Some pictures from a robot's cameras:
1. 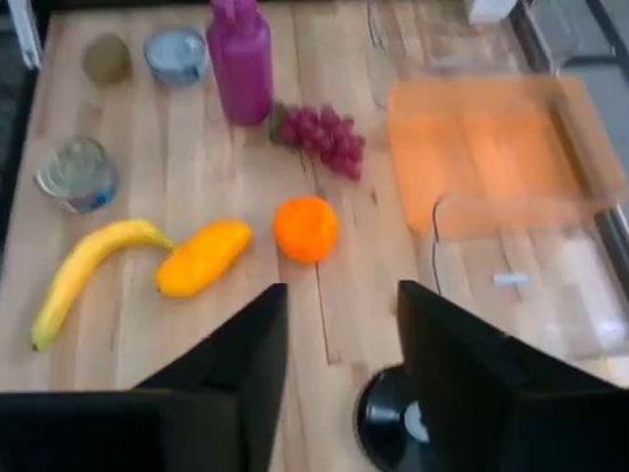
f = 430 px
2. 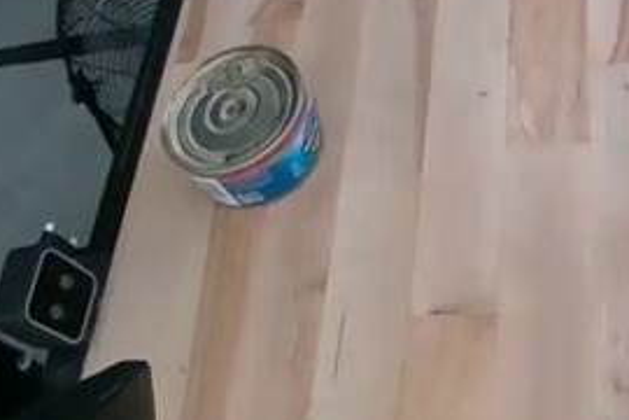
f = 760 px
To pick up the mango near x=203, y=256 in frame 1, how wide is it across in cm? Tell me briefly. About 5.2 cm across.
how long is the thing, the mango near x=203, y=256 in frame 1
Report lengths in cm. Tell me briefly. Best guess, 11.4 cm.
